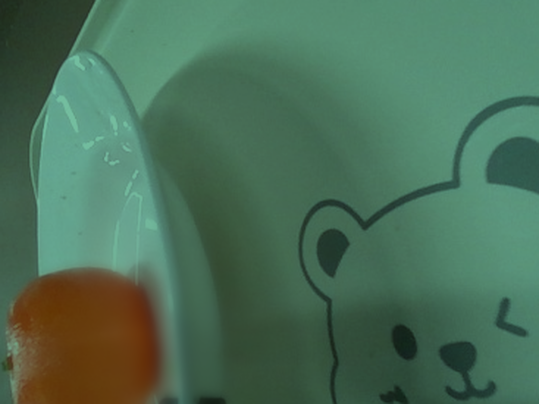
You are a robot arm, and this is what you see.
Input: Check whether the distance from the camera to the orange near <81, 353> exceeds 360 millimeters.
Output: no
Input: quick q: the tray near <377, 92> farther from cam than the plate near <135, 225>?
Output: no
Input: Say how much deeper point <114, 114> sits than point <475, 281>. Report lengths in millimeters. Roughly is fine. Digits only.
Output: 68
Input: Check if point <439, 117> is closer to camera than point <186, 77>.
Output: yes
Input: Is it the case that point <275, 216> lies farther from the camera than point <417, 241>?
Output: yes
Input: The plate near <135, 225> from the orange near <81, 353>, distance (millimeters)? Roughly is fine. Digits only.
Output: 60
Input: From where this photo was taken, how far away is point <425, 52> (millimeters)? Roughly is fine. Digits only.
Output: 160
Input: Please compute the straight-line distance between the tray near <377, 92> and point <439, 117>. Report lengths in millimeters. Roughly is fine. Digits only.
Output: 24
